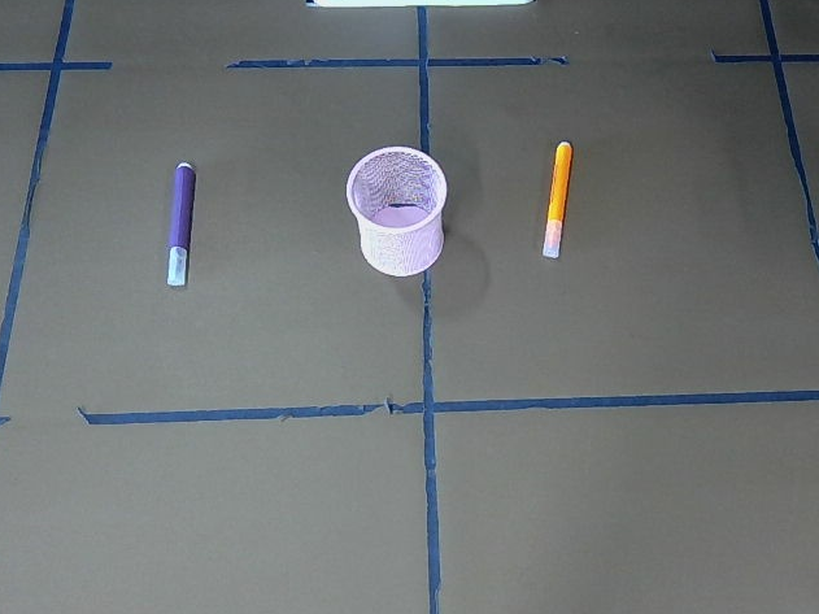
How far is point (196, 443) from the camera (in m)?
0.81
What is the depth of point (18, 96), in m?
0.96
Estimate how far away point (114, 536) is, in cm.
77.8
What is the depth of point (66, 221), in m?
0.90
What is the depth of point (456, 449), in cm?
81.9
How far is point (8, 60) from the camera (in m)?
0.97
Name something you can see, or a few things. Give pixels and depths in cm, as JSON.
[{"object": "orange highlighter pen", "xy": [562, 159], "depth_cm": 94.5}, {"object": "pink mesh pen holder", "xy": [396, 194], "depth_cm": 91.1}]
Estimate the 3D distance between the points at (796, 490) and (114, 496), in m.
0.61
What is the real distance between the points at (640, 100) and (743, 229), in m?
0.19
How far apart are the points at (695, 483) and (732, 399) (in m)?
0.09
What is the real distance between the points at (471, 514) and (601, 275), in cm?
27.1
